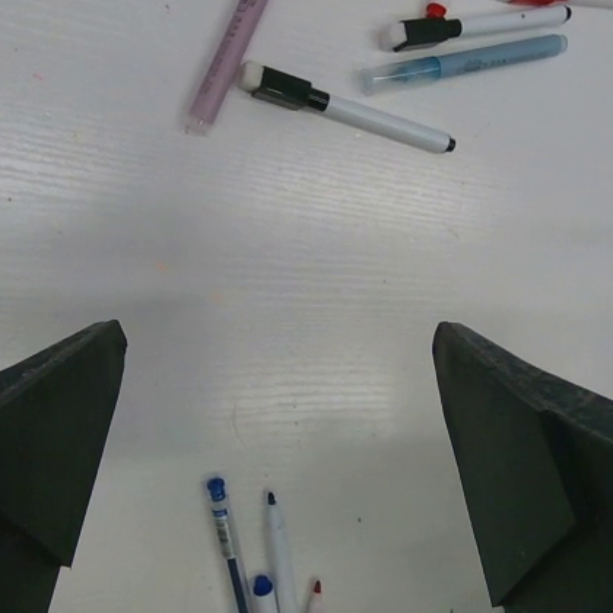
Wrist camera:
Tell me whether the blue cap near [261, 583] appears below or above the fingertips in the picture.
In the picture, the blue cap near [261, 583] is below the fingertips.
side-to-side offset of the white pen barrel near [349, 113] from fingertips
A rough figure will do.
Right by 1 inch.
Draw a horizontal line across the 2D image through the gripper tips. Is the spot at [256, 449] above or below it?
In the 2D image, the spot at [256, 449] is below the gripper tips.
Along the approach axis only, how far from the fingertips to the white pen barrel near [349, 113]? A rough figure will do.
Around 6 inches.
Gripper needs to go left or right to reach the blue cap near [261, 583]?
Left.
